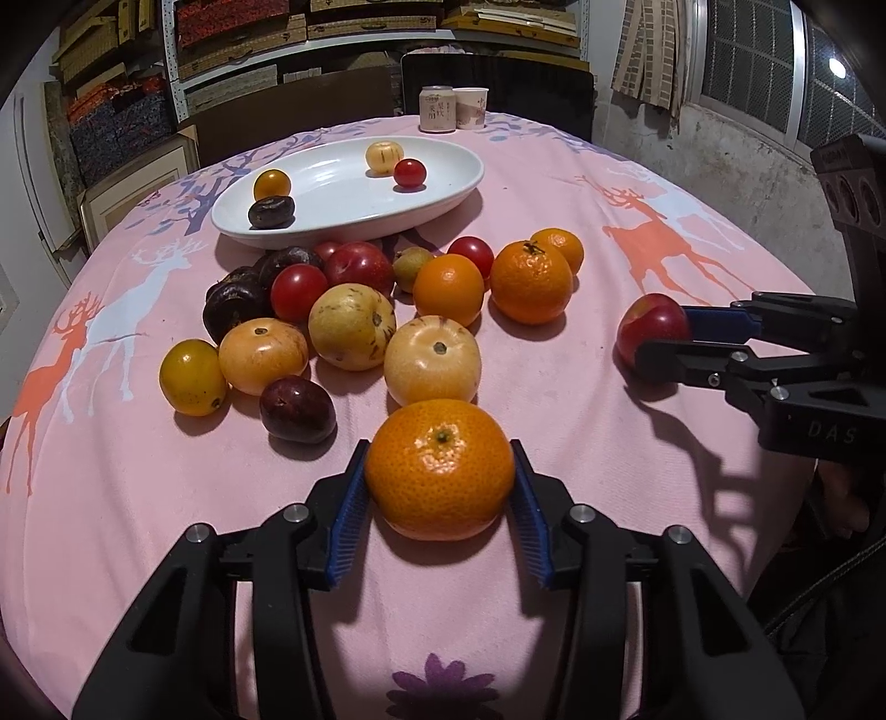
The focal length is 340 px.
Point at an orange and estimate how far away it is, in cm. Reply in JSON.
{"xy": [438, 471], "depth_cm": 8.9}
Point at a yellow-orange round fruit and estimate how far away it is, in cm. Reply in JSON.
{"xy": [573, 246], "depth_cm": 18.8}
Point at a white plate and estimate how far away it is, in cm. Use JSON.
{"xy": [343, 203], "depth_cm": 27.9}
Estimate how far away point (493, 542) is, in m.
0.107
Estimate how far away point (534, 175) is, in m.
0.337
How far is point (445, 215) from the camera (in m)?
0.265
